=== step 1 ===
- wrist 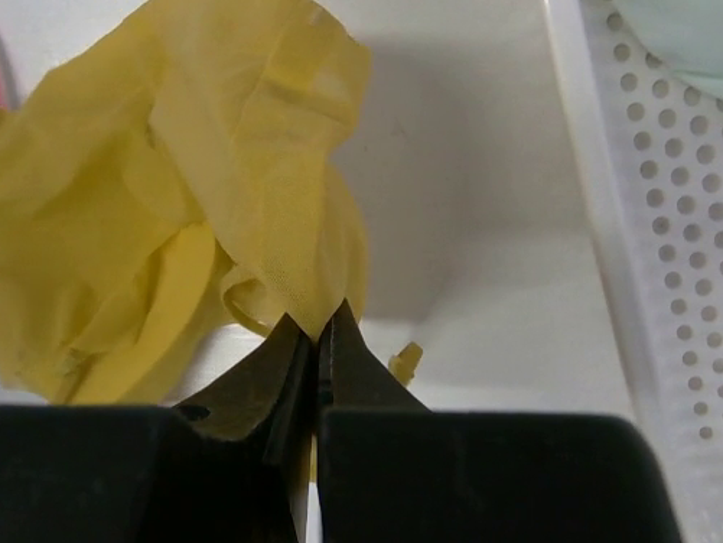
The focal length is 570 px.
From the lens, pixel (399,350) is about 0.269 m away.
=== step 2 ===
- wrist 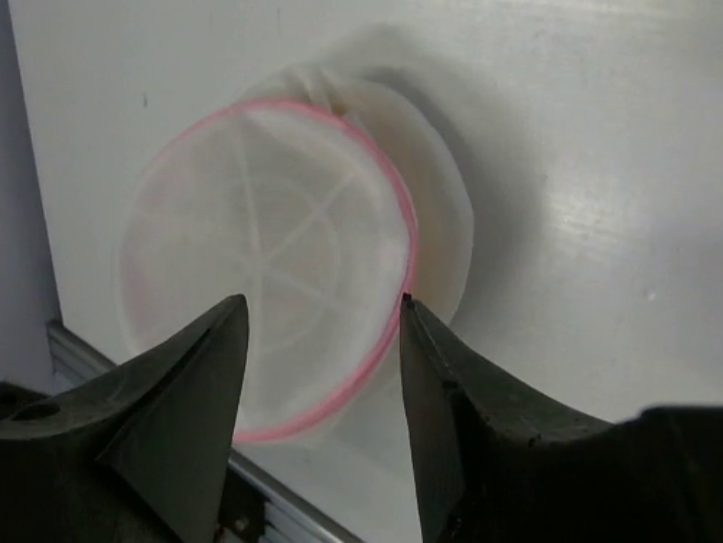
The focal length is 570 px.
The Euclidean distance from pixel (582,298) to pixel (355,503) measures 0.262 m.
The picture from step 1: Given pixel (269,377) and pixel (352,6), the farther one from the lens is pixel (352,6).
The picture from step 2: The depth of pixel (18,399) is 0.274 m.
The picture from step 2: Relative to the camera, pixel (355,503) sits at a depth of 0.450 m.
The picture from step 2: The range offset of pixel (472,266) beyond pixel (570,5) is 0.074 m.
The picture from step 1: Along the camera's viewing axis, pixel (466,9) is 0.226 m out.
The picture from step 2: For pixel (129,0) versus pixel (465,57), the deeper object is pixel (129,0).
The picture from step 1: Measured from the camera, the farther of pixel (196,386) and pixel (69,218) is pixel (196,386).
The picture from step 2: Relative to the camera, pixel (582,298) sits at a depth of 0.283 m.
